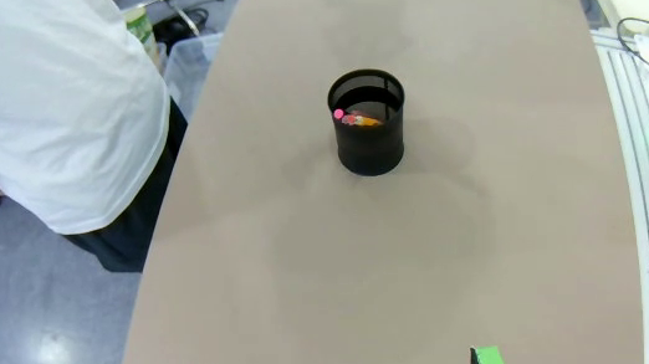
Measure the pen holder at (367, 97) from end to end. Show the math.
Actual size ≈ 12.5 cm
Edge pixels: (366, 70), (366, 175)
Size in the image = 175 - 70 = 105 px
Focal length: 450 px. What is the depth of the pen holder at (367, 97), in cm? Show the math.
Depth = focal length · actual size / size in the image = 450 · 12.5 / 105 = 53.6 cm
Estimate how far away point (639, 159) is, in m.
0.66
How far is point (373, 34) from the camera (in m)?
0.63
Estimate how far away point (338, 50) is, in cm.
62.5
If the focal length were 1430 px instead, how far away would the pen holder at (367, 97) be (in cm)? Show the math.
Depth = focal length · actual size / size in the image = 1430 · 12.5 / 105 = 170.2 cm
